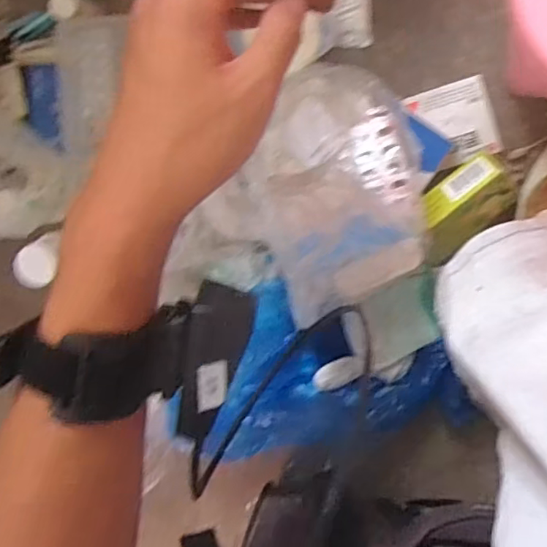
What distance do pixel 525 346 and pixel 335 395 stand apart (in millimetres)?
247

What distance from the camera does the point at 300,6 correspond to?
9.94 inches

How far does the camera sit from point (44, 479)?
0.820 feet

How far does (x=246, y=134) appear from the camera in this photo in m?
0.241

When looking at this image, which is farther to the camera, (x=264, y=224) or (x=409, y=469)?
(x=409, y=469)

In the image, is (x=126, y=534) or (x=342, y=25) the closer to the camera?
(x=126, y=534)

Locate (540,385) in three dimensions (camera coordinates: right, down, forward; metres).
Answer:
(0.130, 0.055, 0.267)

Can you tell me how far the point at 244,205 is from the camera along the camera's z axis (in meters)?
0.456

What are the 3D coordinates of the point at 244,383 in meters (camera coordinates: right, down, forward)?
(-0.022, 0.089, 0.498)

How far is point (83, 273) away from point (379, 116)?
0.284 metres

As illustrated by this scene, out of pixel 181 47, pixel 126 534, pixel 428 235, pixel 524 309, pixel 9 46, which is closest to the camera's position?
pixel 181 47

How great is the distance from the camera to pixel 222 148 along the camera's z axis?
0.777ft

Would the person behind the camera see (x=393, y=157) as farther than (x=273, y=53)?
Yes

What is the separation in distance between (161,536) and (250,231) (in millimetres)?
354

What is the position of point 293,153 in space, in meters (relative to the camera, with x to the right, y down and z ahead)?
(0.017, -0.098, 0.455)

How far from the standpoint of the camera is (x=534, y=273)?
34.1cm

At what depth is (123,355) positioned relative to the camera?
0.842 feet

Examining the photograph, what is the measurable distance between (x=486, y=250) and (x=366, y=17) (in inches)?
9.71

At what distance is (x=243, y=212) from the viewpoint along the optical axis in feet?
1.504

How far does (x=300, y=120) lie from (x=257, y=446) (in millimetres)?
274

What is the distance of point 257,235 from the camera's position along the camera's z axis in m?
0.462

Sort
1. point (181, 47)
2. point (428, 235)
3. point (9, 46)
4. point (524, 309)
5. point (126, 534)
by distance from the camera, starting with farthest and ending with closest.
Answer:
1. point (9, 46)
2. point (428, 235)
3. point (524, 309)
4. point (126, 534)
5. point (181, 47)

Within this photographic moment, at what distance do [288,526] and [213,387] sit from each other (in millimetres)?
267
